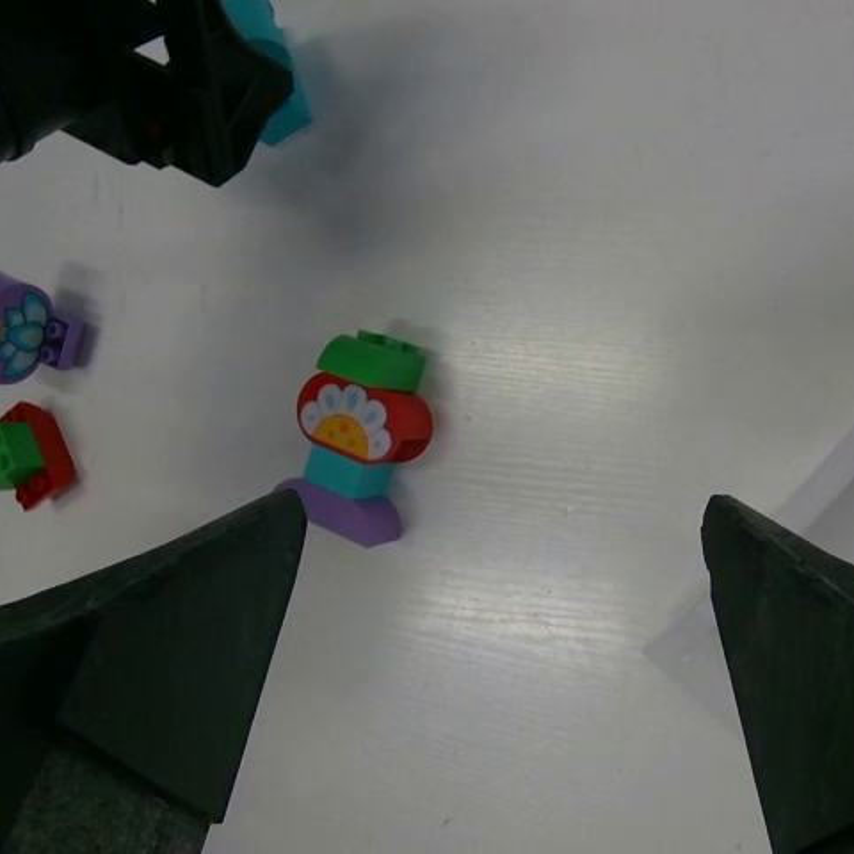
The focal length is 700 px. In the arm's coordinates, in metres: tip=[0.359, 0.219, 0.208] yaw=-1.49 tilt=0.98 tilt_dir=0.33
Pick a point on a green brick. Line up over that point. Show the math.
Green brick: pixel (6, 458)
Going straight down, the gripper lands at: (657, 486)
Gap right in the image ≈ -0.378 m
Gap up in the image ≈ 0.013 m
Image right, in the arm's axes = (cos(yaw), sin(yaw)) = (cos(-1.49), sin(-1.49)) = (0.081, -0.997)
Image up, in the arm's axes = (-sin(yaw), cos(yaw)) = (0.997, 0.081)
Move = gap right · image right + gap up · image up = -0.378 · (0.081, -0.997) + 0.013 · (0.997, 0.081) = (-0.018, 0.378) m
Target = tip + move = (0.359, 0.219) + (-0.018, 0.378) = (0.341, 0.597) m
Length of the move = √((-0.018)² + 0.378²) = 0.378 m
Already lined up (within 0.02 m)? 0.378 ≥ 0.02, so no
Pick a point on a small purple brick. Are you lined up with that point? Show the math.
Small purple brick: pixel (370, 523)
Going straight down, the gripper lands at: (657, 486)
Gap right in the image ≈ -0.135 m
Gap up in the image ≈ -0.019 m
Image right, in the arm's axes = (cos(yaw), sin(yaw)) = (cos(-1.49), sin(-1.49)) = (0.081, -0.997)
Image up, in the arm's axes = (-sin(yaw), cos(yaw)) = (0.997, 0.081)
Move = gap right · image right + gap up · image up = -0.135 · (0.081, -0.997) + (-0.019) · (0.997, 0.081) = (-0.030, 0.133) m
Target = tip + move = (0.359, 0.219) + (-0.030, 0.133) = (0.329, 0.352) m
Length of the move = √((-0.030)² + 0.133²) = 0.136 m
Lined up (within 0.02 m)? 0.136 ≥ 0.02, so no
